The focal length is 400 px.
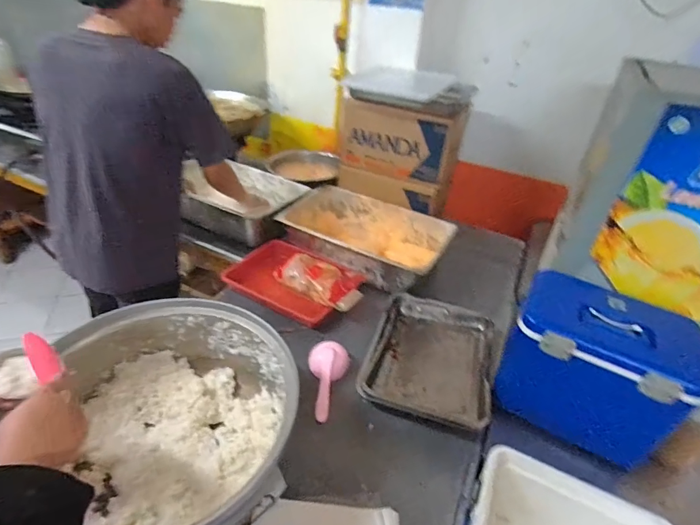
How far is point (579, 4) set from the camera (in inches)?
56.50

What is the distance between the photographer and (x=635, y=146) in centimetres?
76.8

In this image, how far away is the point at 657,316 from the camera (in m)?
0.803

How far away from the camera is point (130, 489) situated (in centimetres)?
73.5

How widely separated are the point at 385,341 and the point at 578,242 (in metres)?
0.502

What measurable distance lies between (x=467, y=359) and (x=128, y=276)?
97.3cm

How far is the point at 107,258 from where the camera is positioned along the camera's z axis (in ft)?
3.679

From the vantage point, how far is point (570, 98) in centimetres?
166.2

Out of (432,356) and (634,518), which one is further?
(432,356)

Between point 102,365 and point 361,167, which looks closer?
point 102,365

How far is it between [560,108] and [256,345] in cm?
162.6

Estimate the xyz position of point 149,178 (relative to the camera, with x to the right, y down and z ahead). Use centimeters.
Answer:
(-55.6, -23.4, 112.4)

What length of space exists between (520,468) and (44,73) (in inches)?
51.93

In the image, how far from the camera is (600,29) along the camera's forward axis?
1428 mm

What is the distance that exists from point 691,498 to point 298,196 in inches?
51.62

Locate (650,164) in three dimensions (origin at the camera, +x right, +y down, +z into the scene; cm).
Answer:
(55.6, -18.1, 74.7)

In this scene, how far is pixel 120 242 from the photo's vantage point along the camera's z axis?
1130mm

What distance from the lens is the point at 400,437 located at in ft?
2.793

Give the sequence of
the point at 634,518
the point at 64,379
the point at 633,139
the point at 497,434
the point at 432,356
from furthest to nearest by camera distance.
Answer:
the point at 432,356 → the point at 497,434 → the point at 633,139 → the point at 634,518 → the point at 64,379

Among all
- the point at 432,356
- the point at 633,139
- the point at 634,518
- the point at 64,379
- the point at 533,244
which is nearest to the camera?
the point at 64,379

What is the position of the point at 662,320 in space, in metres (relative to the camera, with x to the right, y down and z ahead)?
(0.607, 0.113, 0.786)

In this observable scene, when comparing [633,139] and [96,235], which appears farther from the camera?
[96,235]

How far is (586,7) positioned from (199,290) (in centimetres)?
194.1
